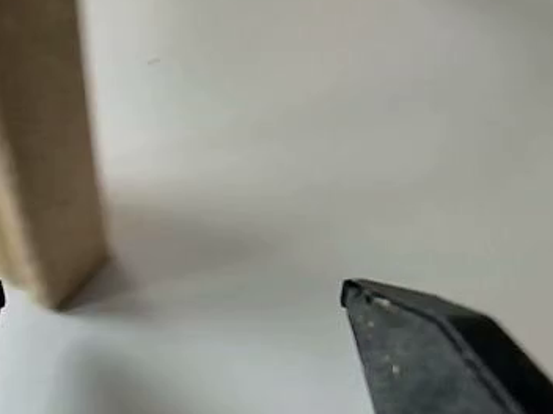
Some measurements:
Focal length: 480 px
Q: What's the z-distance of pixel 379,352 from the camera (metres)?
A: Approximately 0.09 metres.
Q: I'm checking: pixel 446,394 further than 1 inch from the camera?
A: Yes.
